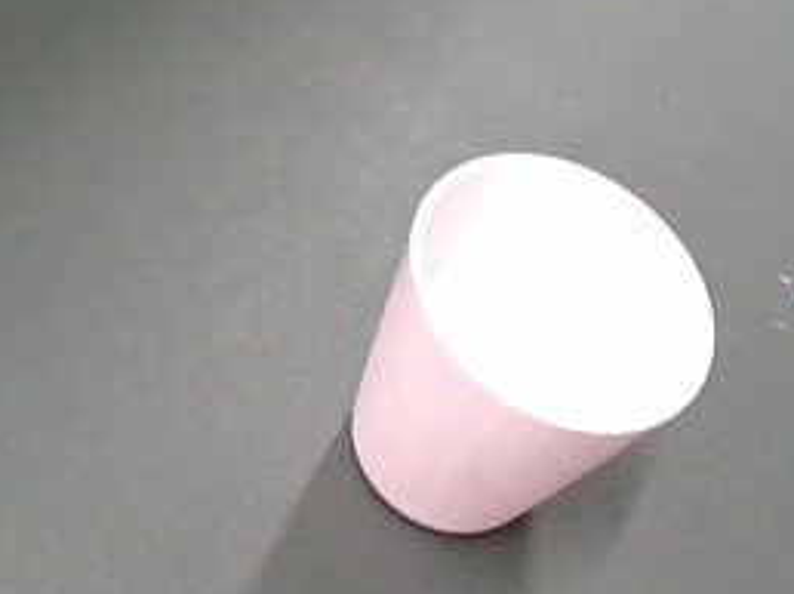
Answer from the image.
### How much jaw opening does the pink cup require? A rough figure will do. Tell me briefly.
Somewhere near 3 inches.

